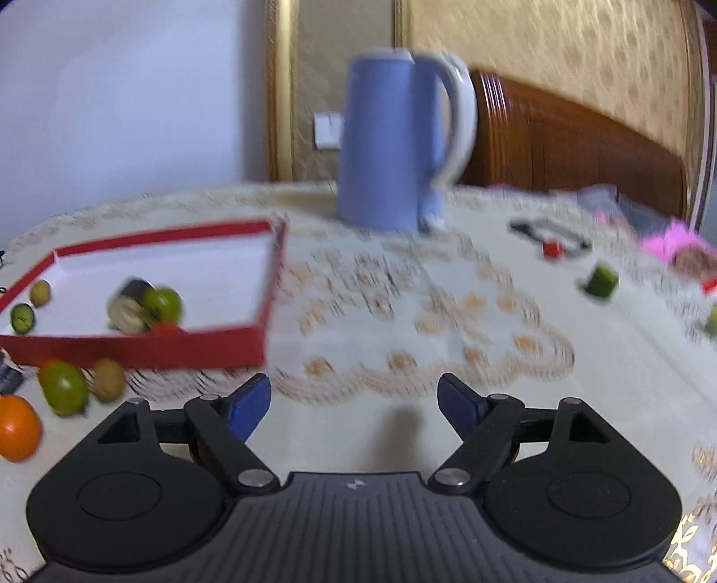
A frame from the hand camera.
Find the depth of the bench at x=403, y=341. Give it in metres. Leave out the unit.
0.224
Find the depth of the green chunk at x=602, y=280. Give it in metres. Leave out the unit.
0.266
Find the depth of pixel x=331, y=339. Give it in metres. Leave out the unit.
0.225
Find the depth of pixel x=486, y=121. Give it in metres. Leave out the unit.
0.859
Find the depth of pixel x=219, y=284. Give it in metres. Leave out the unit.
0.281
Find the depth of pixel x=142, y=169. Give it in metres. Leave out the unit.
0.802
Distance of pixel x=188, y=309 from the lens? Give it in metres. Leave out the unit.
0.247
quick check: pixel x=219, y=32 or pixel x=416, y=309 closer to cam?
pixel x=416, y=309
